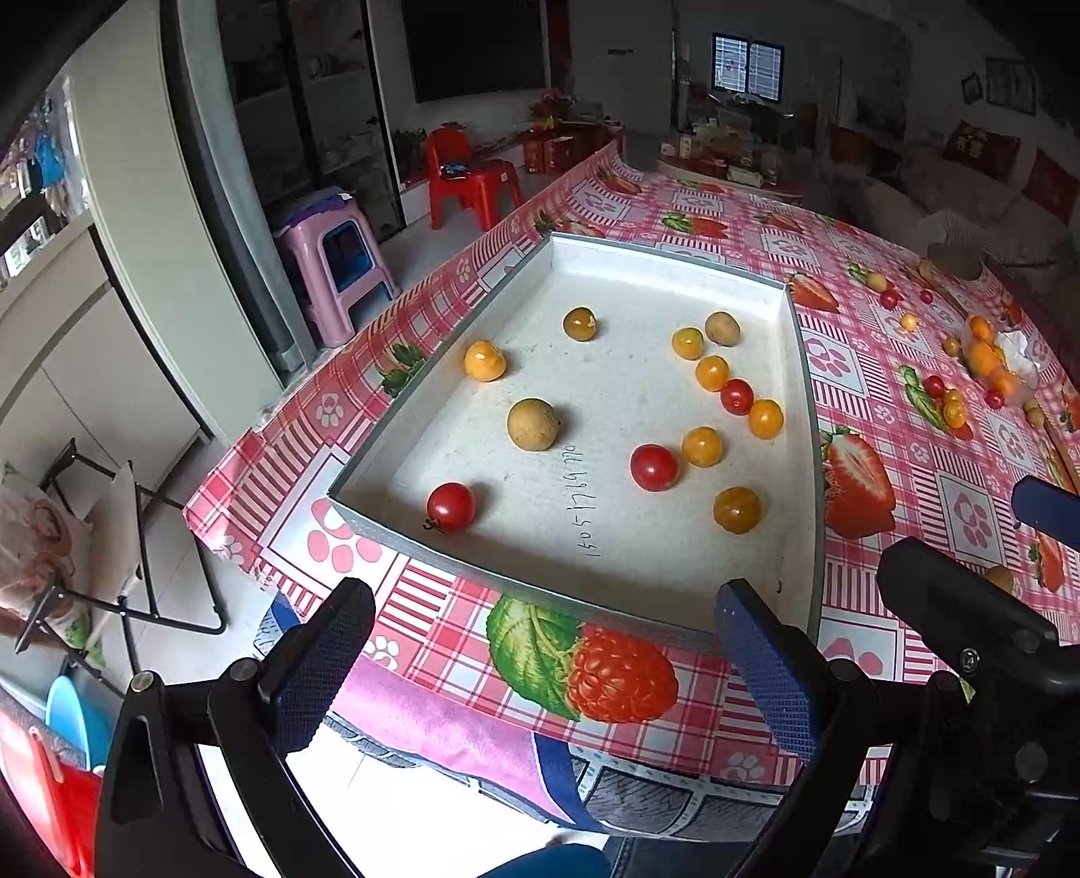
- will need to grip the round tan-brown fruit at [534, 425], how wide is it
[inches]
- Roughly 1.0 inches
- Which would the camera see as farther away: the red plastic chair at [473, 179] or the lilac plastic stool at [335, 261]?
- The red plastic chair
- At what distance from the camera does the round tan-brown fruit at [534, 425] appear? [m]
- Roughly 0.198 metres
